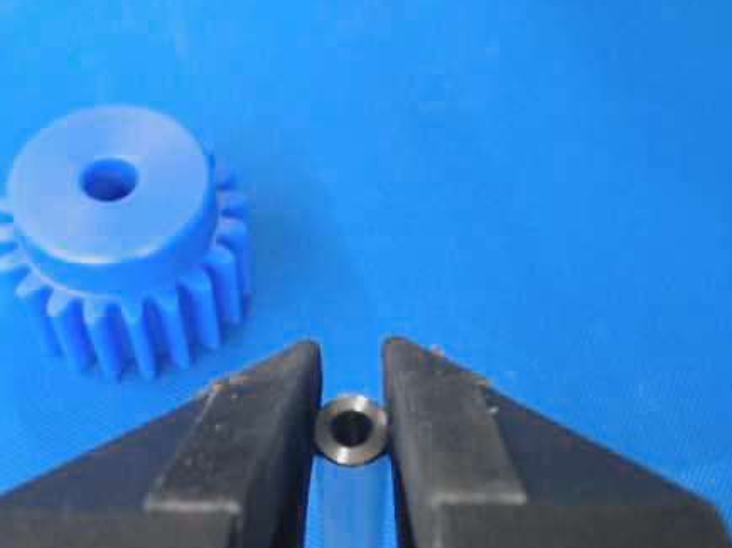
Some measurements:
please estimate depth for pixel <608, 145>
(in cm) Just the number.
33.3
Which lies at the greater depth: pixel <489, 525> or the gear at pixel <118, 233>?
gear at pixel <118, 233>
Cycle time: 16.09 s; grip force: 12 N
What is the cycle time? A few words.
16.09 s
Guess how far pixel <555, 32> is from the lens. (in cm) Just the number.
36.2
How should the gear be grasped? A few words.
By its smooth round hub
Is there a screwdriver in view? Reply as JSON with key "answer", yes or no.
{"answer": "no"}
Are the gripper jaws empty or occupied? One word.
Occupied
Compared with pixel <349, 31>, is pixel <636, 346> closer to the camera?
Yep
